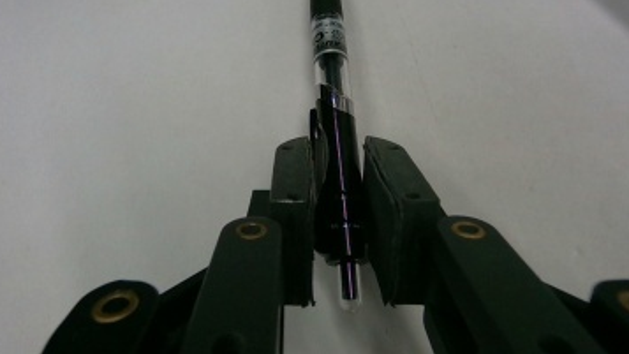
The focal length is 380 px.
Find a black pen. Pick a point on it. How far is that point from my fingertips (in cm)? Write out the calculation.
Where the fingertips would meet: pixel (334, 166), depth ~ 11.2 cm
Black pen: pixel (339, 235), depth ~ 8.8 cm
Forward = object depth - fingertip depth = 8.8 - 11.2 = -2.4 cm
Right of the fingertips ~ -0.1 cm
Down from the fingertips ~ 1.4 cm
Straight-line distance = sqrt(forward**2 + right**2 + down**2) = sqrt((-2.4)**2 + (-0.1)**2 + 1.4**2) = 2.8 cm
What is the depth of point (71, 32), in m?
0.157
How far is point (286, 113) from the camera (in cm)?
13.4
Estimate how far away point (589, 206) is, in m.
0.114
